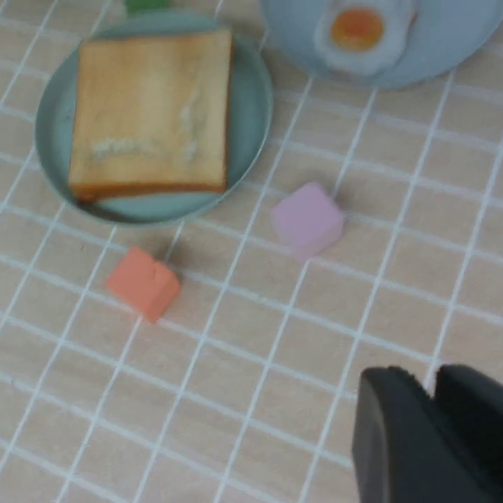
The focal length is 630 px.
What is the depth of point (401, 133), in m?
0.479
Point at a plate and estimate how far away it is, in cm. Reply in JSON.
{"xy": [252, 105], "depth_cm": 50.3}
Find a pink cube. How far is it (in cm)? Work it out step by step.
Position in the image: (308, 219)
Edges: (278, 241), (335, 203)
Apparent size = sqrt((335 - 278)^2 + (241 - 203)^2) = 69 px
True size: about 4.6 cm
Distance = focal length * true size / apparent size = 630 * 4.6 / 69 = 42.0 cm
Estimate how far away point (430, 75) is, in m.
0.473
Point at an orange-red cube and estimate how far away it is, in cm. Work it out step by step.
Position in the image: (144, 283)
Edges: (119, 264), (171, 304)
Apparent size = sqrt((171 - 119)^2 + (304 - 264)^2) = 66 px
True size: about 4.9 cm
Distance = focal length * true size / apparent size = 630 * 4.9 / 66 = 46.8 cm
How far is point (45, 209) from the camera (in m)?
0.522
